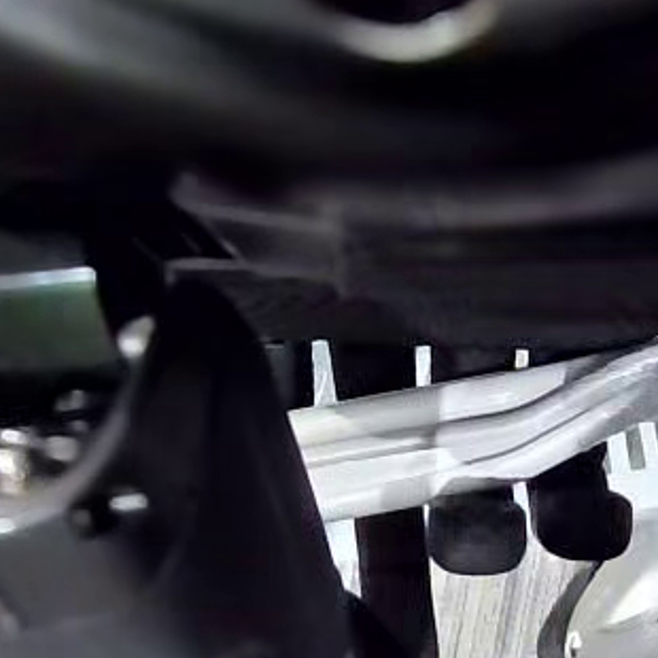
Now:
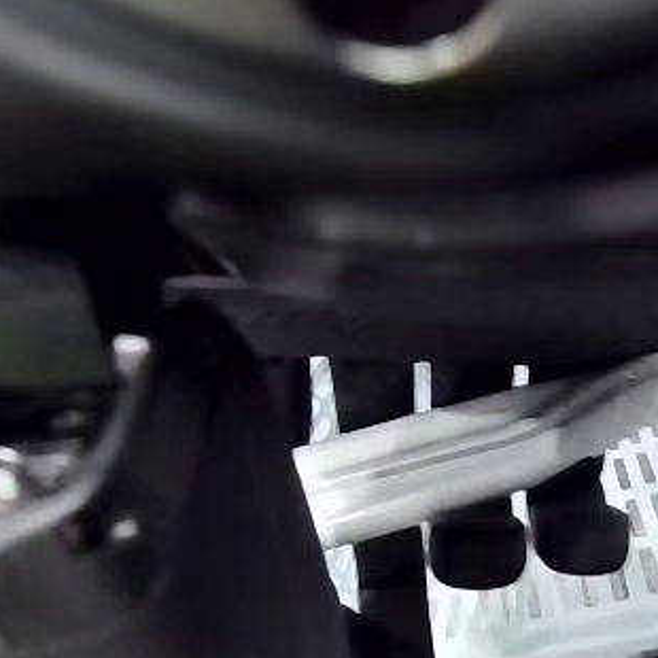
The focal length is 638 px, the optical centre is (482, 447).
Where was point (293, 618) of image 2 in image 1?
on the gripper
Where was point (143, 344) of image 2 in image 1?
moved
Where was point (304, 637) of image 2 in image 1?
on the gripper
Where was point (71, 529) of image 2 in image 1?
on the gripper
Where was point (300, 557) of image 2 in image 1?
on the gripper
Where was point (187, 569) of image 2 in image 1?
on the gripper
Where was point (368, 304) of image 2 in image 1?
on the gripper
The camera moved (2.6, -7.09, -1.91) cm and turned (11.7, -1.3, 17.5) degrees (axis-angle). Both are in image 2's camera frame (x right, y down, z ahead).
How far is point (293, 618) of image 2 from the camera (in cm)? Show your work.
Match in image 1: it moves with the camera, so can't triangulate
Estimated depth: about 6.6 cm
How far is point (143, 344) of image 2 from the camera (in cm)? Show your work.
Match in image 1: it moved, so can't triangulate
Estimated depth: about 5.0 cm
